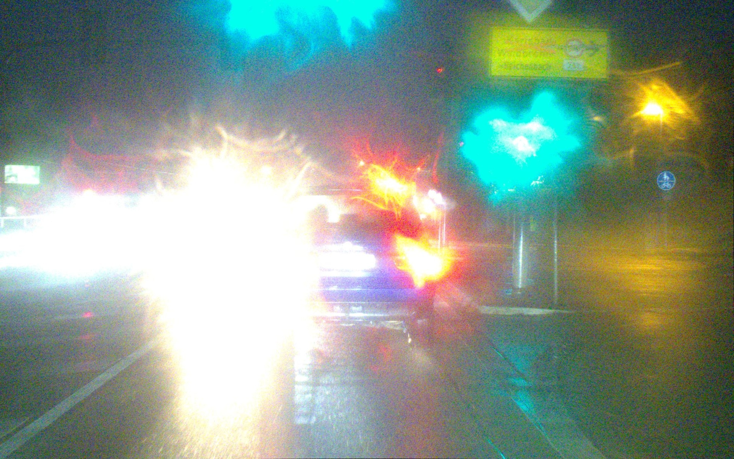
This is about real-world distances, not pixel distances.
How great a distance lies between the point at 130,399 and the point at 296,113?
3.45 meters

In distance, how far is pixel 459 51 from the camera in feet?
75.2

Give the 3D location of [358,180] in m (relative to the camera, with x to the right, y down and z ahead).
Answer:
(-0.06, -0.42, 12.53)

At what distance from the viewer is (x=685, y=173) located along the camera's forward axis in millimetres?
41941

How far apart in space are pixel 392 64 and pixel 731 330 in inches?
356

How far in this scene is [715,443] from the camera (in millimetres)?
8494

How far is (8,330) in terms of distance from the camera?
15582mm

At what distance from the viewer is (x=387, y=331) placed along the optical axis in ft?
41.0

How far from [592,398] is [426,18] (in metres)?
13.3

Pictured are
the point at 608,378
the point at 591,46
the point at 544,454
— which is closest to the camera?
the point at 544,454

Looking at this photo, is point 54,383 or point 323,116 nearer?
point 54,383

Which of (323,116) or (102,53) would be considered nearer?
(323,116)

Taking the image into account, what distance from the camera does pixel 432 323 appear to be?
40.9 feet

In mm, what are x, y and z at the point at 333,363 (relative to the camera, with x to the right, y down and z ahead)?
(-294, 1310, 12416)

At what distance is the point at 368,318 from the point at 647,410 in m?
3.38

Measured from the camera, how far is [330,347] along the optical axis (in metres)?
12.5

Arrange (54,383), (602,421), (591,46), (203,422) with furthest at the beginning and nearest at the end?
(591,46), (54,383), (602,421), (203,422)

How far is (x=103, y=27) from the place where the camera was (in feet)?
112

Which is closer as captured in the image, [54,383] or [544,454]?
[544,454]

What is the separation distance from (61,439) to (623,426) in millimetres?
3878

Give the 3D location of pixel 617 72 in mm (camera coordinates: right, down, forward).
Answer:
(4400, -2623, 22726)

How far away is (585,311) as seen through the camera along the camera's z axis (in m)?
18.5

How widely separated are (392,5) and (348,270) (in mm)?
11264
